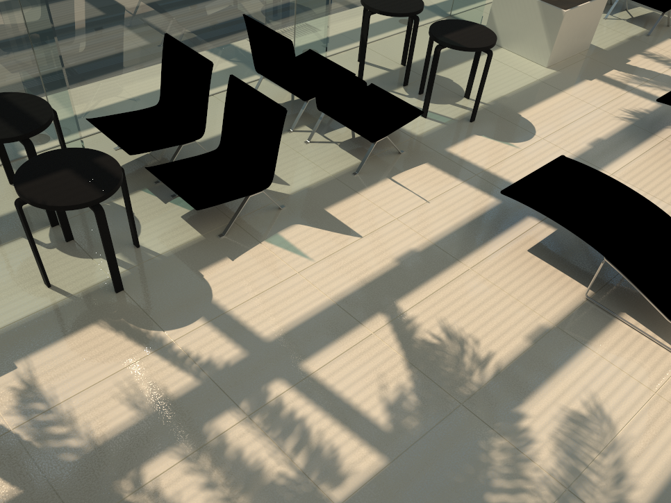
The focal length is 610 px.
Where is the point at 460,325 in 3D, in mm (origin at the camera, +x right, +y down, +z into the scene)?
(925, 545, 4454)

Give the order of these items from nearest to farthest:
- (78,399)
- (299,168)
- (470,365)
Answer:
(78,399) < (470,365) < (299,168)

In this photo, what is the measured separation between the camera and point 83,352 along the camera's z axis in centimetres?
396

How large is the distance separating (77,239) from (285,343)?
6.39 ft

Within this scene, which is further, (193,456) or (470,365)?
(470,365)

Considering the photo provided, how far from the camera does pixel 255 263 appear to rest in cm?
480

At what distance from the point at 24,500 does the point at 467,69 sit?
6714 mm

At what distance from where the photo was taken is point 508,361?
4217mm

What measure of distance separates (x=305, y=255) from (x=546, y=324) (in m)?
1.93

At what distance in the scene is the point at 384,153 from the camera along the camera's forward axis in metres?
6.20

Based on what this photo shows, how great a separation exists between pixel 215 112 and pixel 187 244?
2.10 meters

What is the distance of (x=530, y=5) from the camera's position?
7.94m

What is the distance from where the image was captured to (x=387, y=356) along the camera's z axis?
4156 millimetres

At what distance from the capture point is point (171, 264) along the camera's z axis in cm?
470

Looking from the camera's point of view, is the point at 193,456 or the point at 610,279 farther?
the point at 610,279

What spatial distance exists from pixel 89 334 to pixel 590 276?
3.89m

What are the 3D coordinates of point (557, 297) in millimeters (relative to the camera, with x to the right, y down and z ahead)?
(1742, 361, 4789)

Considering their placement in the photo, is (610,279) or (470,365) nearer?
(470,365)

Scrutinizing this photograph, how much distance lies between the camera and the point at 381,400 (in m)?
3.86

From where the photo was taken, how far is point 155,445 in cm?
346

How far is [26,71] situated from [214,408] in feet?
11.3

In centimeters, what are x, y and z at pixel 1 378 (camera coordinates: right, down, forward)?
(-213, 80, 374)

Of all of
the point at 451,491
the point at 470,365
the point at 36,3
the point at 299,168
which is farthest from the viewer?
the point at 299,168
